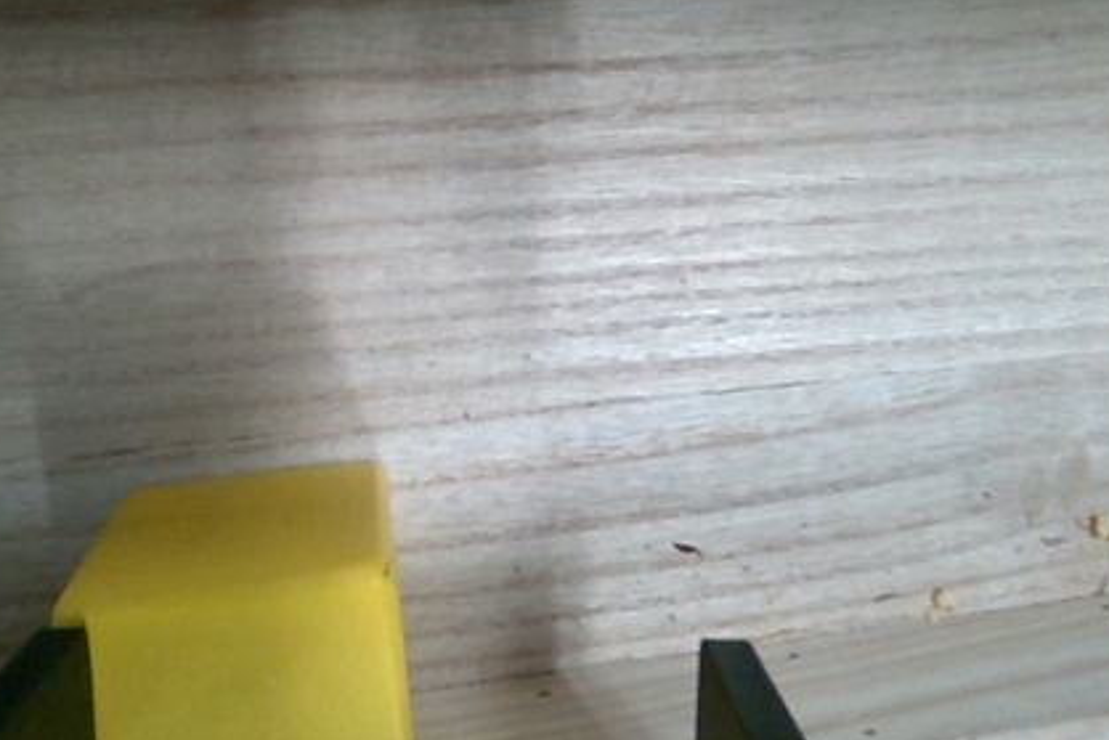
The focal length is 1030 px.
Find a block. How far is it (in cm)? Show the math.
Position in the image: (250, 685)
Edges: (94, 702), (407, 660)
Size in pixels = sqrt((407 - 94)^2 + (702 - 660)^2) = 316 px
Real size: about 4.5 cm
Distance = focal length * real size / size in pixels = 1030 * 4.5 / 316 = 14.7 cm
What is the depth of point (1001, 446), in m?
0.21
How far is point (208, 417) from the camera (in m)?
0.19
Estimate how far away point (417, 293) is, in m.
0.19
